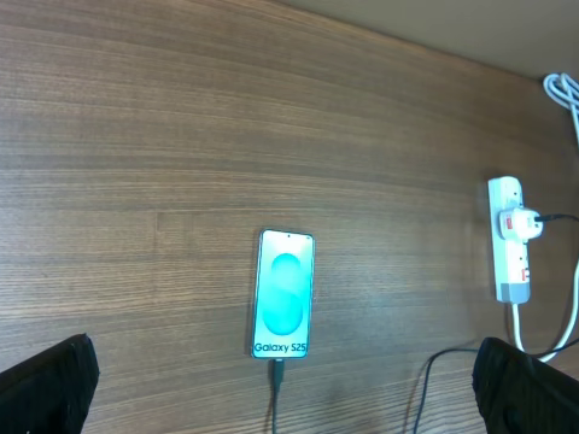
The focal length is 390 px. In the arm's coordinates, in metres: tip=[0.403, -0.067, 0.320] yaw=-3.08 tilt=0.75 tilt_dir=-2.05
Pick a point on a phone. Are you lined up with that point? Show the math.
Phone: at (286, 247)
Spot straight below the gripper: (146, 299)
Offset right in the image ≈ 0.153 m
Offset up in the image ≈ 0.061 m
Image right, in the arm's axes = (cos(yaw), sin(yaw)) = (cos(-3.08), sin(-3.08)) = (-0.998, -0.062)
Image up, in the arm's axes = (-sin(yaw), cos(yaw)) = (0.062, -0.998)
Move = offset right × image right + offset up × image up = 0.153 × (-0.998, -0.062) + 0.061 × (0.062, -0.998) = (-0.149, -0.070) m
Target = tip + move = (0.403, -0.067) + (-0.149, -0.070) = (0.254, -0.137) m
Distance to move = √((-0.149)² + (-0.070)²) = 0.165 m
Lined up (within 0.02 m)? 0.165 ≥ 0.02, so no
